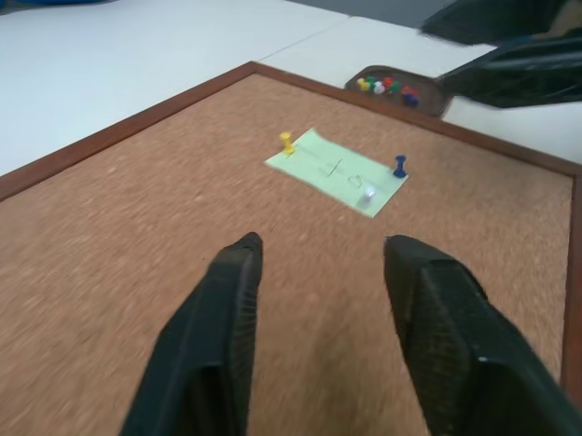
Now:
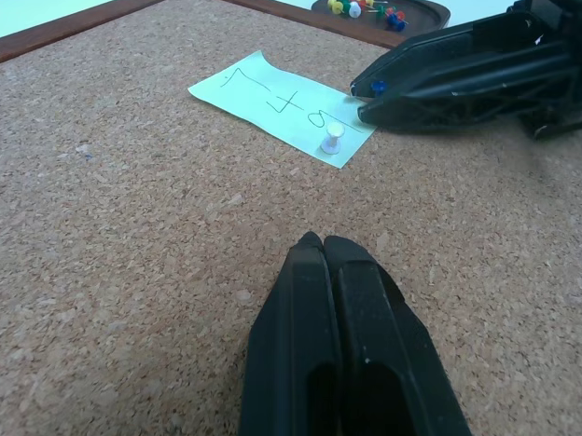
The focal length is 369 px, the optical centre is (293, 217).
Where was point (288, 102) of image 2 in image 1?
[335, 168]
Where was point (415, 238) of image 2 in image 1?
hidden
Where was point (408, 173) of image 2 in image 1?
[420, 222]
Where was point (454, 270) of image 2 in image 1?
hidden
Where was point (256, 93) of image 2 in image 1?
[311, 160]
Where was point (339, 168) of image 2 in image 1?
[372, 217]
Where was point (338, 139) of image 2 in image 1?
[371, 196]
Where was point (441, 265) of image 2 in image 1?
hidden
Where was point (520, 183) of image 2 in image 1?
[502, 231]
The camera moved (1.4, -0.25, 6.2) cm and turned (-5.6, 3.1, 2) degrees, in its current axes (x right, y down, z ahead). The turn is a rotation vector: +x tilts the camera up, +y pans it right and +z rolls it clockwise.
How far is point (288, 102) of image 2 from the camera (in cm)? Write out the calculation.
Match in image 1: (335, 168)
Lens distortion: small
Corrected for the turn = (335, 168) rotated by (5.6, -3.1, -2) degrees = (313, 130)
Disparity in y = 130 - 102 = 28 px
Pixels from centre = 130 - 217 = -87 px
Depth = (focal length * move down - pixels from centre * move ahead) / disparity = (369 * (-0.25) - (-87) * 6.2) / 28 = (-92.25 - (-539.4)) / 28 = 447.15 / 28 = 16.0 cm
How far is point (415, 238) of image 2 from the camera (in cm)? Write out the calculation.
Match in image 1: hidden, so can't triangulate
Depth by eye ~ 11.7 cm
